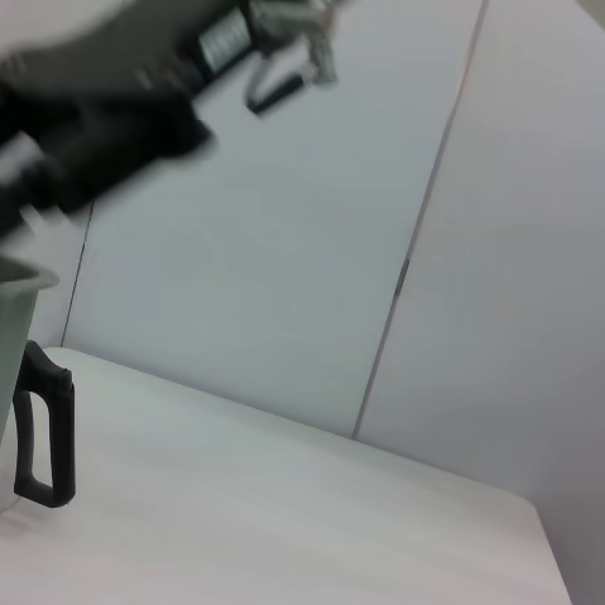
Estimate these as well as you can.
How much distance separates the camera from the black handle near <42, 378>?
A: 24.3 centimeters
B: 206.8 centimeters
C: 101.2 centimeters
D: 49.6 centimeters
D
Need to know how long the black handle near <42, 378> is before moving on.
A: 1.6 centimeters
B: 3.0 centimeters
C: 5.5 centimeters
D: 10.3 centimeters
D
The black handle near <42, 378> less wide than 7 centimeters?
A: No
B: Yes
B
